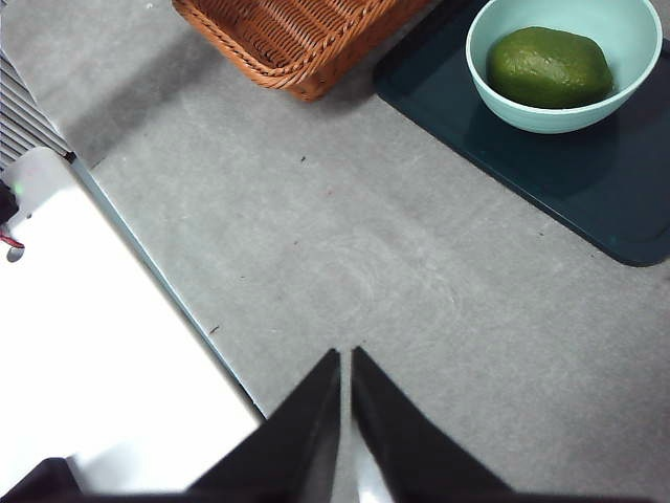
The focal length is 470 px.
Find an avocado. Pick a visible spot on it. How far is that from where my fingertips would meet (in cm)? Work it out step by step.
Where the fingertips would meet: at (347, 363), depth ≈ 12.3 cm
Avocado: at (540, 67), depth ≈ 31.9 cm
Ahead = object depth - fingertip depth = 31.9 - 12.3 = 19.6 cm
Right of the fingertips ≈ 13.2 cm
Down from the fingertips ≈ -15.2 cm
Distance = sqrt(ahead^2 + right^2 + down^2) = sqrt(19.6^2 + 13.2^2 + (-15.2)^2) = 28.1 cm
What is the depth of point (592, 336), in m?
0.30
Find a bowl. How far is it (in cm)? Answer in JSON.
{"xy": [624, 26], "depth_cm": 32.2}
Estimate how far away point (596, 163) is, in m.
0.34
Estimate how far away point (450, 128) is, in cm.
37.6
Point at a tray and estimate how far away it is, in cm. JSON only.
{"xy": [599, 177], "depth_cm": 33.1}
